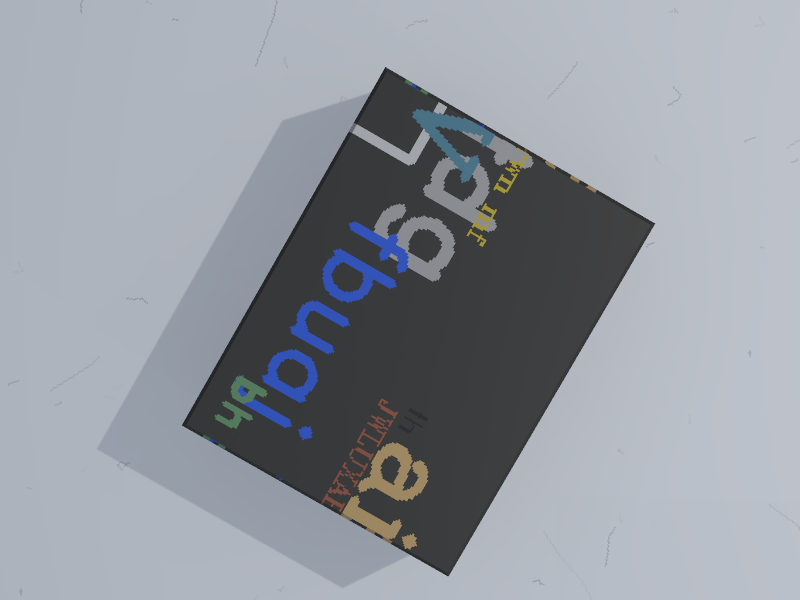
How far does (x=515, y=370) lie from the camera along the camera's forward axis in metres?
0.217

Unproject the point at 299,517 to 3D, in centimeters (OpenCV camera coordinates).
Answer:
(-2.3, 5.0, 24.8)

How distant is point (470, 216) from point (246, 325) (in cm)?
5.0

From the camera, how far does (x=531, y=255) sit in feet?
0.709

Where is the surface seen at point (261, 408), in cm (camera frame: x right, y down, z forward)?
(-2.8, 2.2, 21.8)

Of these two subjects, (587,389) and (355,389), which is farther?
(587,389)

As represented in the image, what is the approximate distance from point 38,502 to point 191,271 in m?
0.064

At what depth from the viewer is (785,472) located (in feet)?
0.812

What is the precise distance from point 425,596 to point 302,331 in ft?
0.243

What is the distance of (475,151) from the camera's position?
215mm

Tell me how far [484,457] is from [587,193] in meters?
0.057

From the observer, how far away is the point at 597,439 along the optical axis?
24.7 centimetres

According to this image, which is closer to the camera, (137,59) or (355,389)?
(355,389)

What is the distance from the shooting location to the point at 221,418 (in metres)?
0.218

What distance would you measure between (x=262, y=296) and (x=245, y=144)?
0.044 metres

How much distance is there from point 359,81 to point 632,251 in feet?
0.240

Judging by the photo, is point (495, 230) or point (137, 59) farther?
point (137, 59)

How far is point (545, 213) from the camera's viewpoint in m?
0.216

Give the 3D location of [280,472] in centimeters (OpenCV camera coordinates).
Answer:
(-2.4, 3.5, 21.8)

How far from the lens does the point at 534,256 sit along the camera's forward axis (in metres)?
0.216

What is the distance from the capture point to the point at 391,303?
0.710 feet
